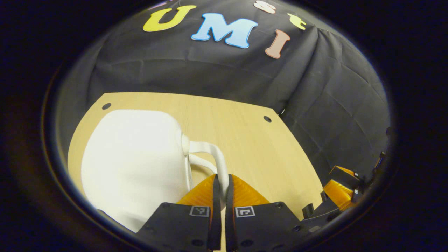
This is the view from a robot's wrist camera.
Estimate how far from the lens the point at <169, 87> is. -> 713 millimetres.
The point at <196, 122> — depth? -> 465 millimetres.
Give the 3D distance separating the point at <169, 87> and the point at <196, 122>. -> 491 millimetres.
I'm trying to tell which is farther from the camera, the point at <269, 92> or the point at <237, 116>. -> The point at <269, 92>.
Say which is nearer to the lens: the point at <280, 200> or the point at <279, 57>. -> The point at <280, 200>.
Can you tell how far the point at <274, 128> is from the camera? -> 619 millimetres.
What's the straight distance from the point at <274, 128> over to the point at <237, 116>? -> 243 millimetres.
